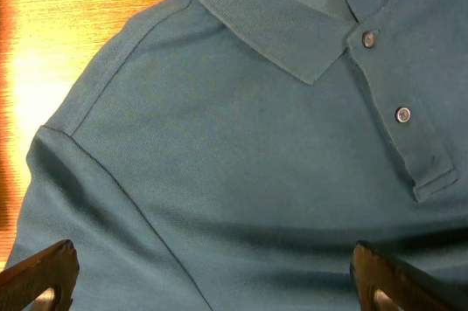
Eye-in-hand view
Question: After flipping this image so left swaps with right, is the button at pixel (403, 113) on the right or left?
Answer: left

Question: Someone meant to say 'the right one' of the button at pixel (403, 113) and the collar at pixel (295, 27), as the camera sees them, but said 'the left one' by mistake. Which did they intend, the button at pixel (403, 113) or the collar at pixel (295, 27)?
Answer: the button

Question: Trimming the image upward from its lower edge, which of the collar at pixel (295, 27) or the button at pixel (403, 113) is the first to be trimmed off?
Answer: the button

